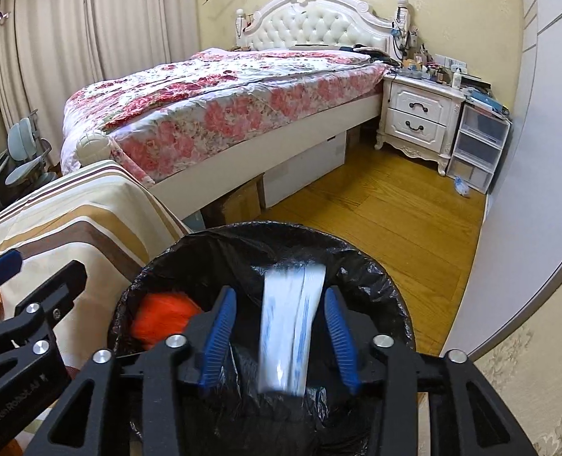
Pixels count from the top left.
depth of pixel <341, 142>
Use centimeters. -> 137 cm.
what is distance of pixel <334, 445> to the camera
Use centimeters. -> The camera is 15 cm from pixel <334, 445>.
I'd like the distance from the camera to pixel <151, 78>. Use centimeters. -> 122 cm from the camera.
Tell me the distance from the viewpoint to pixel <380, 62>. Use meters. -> 1.30 m or so.
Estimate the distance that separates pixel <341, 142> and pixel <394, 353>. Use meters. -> About 1.44 m, straight-line.
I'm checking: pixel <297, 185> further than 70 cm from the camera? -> Yes
